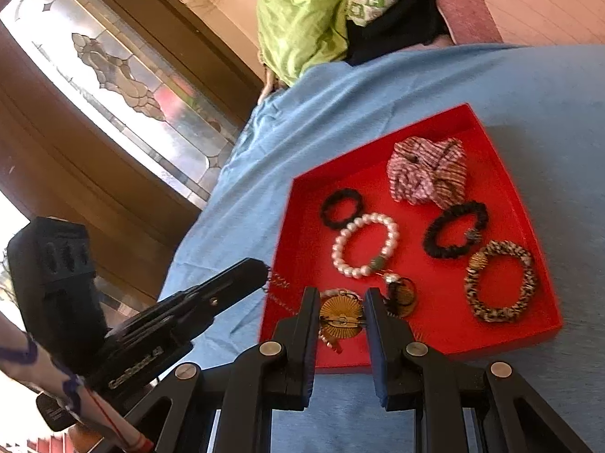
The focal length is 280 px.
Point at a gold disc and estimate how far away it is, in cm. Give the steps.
Position in the image: (340, 314)
Edge pixels: (341, 294), (341, 339)
Size in the image = 339 - 294 = 45 px
Real size ≈ 2.0 cm
Depth = focal length × real size / size in the image = 280 × 2.0 / 45 = 12.4 cm
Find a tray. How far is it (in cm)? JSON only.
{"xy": [443, 320], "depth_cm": 18.5}
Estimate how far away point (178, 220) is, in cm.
89.5
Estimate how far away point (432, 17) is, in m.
0.422
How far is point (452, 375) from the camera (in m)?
0.065
